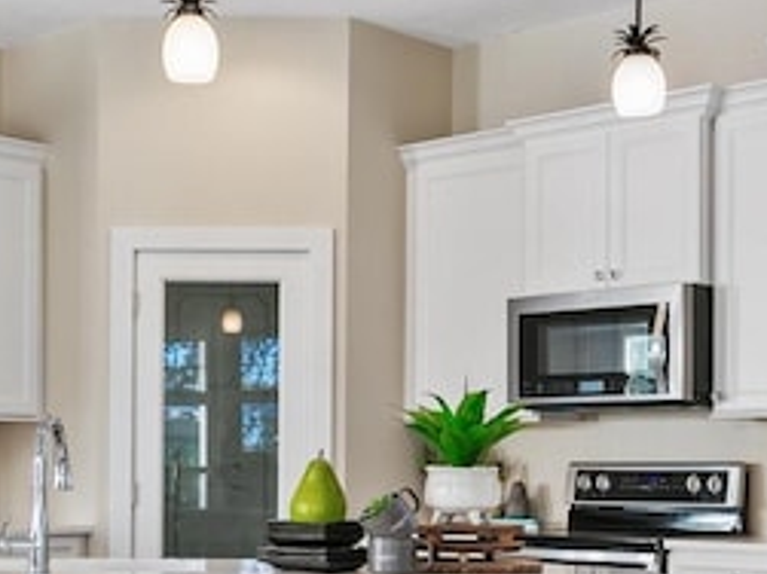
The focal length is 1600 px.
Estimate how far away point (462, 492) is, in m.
5.914
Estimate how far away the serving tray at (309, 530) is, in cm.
356.0
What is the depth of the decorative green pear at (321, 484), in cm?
356.6
